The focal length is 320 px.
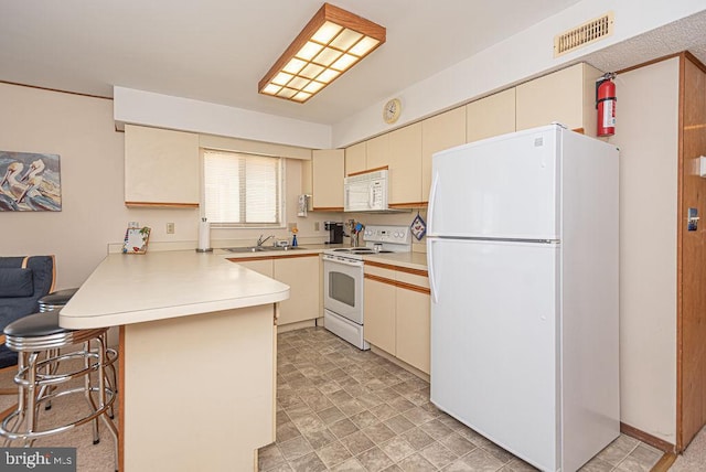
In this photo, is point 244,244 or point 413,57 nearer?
point 413,57

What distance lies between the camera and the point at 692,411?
1.82 meters

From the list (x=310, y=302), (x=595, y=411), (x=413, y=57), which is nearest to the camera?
(x=595, y=411)

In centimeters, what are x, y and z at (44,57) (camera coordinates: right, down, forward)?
(-225, -130, 236)

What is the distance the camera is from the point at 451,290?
196cm

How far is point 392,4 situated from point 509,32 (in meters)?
0.80

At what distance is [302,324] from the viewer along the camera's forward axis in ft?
12.3

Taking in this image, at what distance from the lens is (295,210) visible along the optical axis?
4195mm

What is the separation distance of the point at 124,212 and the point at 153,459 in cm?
261

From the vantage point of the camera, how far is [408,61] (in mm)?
2391

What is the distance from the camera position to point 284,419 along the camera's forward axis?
2016 mm

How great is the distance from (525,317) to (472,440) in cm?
83

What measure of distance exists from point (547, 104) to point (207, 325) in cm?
222

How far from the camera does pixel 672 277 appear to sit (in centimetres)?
175

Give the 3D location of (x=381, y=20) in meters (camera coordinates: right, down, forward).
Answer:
(0.17, -1.28, 1.91)

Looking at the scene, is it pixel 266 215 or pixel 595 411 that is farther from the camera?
pixel 266 215

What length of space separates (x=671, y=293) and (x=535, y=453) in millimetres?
1144

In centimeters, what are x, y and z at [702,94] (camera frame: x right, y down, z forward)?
(203, -82, 188)

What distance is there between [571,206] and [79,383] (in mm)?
3497

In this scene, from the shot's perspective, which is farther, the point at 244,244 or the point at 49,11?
the point at 244,244

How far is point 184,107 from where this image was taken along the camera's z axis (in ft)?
10.3

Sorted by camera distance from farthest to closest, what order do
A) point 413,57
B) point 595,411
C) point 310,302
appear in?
1. point 310,302
2. point 413,57
3. point 595,411

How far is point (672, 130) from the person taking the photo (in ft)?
5.70
